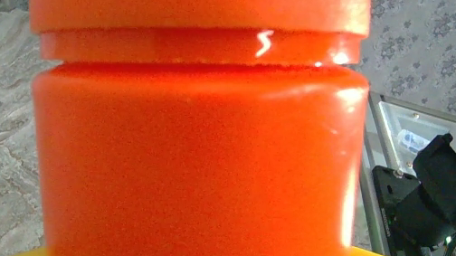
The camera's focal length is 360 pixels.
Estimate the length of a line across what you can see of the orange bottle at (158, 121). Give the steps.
True span ≈ 4.8 cm
Edge pixels: (36, 121), (363, 121)
Span in pixels = 363 − 36 = 327 px
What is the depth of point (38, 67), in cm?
54.7
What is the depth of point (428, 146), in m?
0.396
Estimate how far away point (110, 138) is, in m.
0.046
